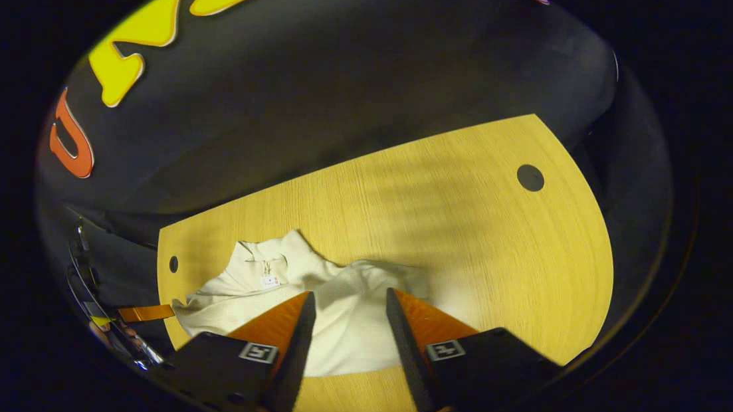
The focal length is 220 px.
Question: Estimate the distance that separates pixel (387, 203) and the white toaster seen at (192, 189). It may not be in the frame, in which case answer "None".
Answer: None

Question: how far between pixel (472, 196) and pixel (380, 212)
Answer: 15.8 cm

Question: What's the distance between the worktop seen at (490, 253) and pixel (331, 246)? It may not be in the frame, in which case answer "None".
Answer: 25.2 cm

